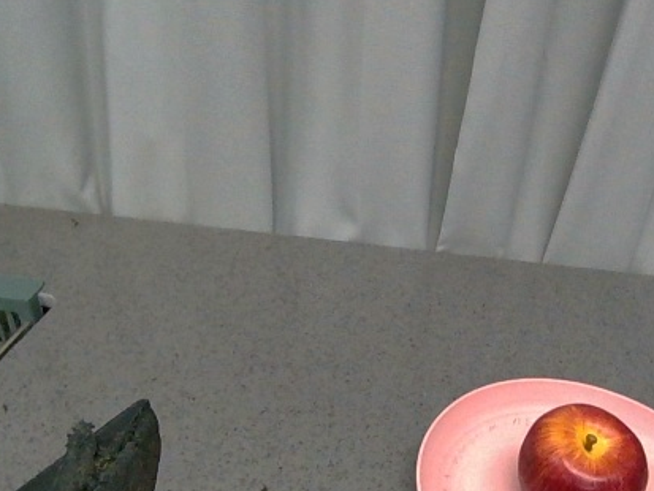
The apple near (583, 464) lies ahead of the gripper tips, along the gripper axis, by 20.9 centimeters.
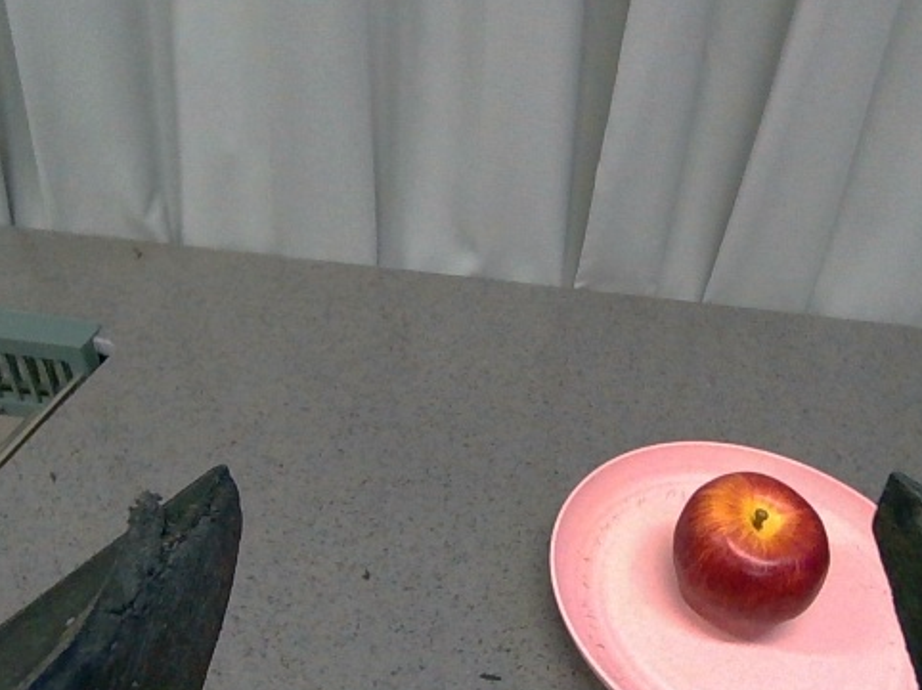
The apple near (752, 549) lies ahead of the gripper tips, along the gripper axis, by 20.6 centimeters.
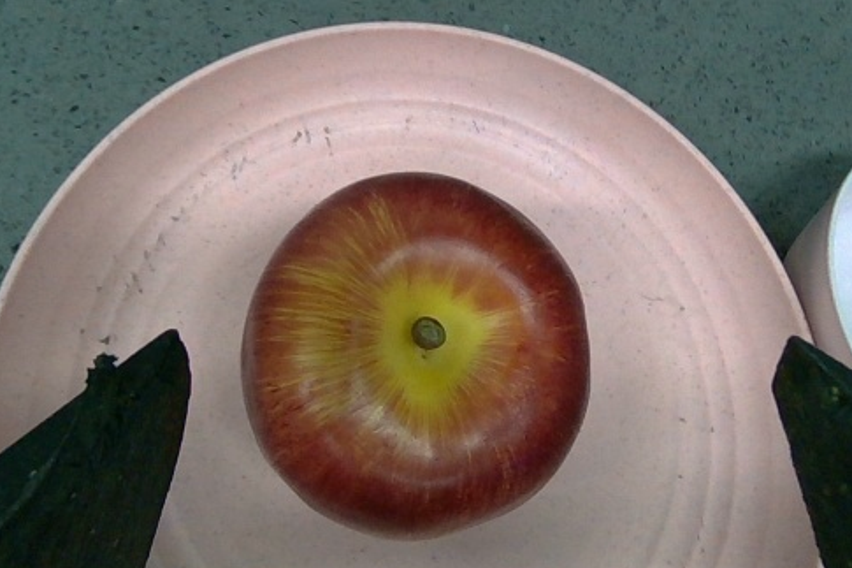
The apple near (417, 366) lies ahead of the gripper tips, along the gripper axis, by 2.7 centimeters.
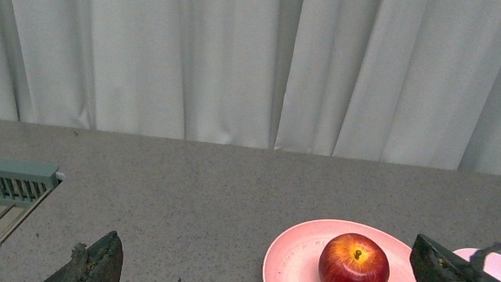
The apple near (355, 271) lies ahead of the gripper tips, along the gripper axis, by 20.5 centimeters.
